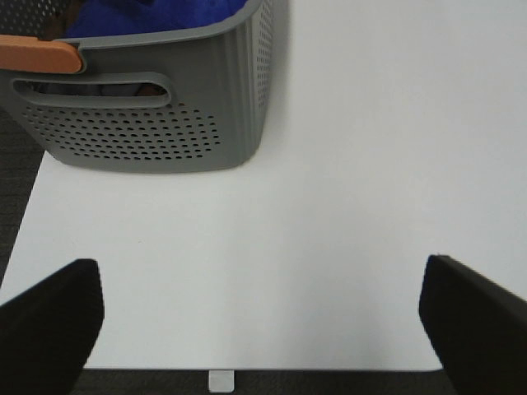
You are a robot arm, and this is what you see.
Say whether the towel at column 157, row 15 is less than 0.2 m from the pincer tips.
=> no
